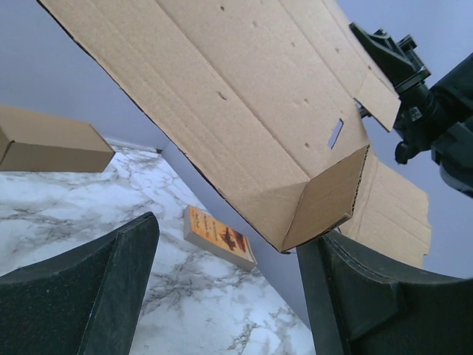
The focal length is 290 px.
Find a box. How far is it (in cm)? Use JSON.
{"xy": [205, 232], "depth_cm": 60.6}
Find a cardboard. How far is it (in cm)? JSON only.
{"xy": [38, 142], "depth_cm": 42.1}
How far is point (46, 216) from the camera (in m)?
0.393
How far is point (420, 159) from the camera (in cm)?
58.0
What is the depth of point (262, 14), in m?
0.167
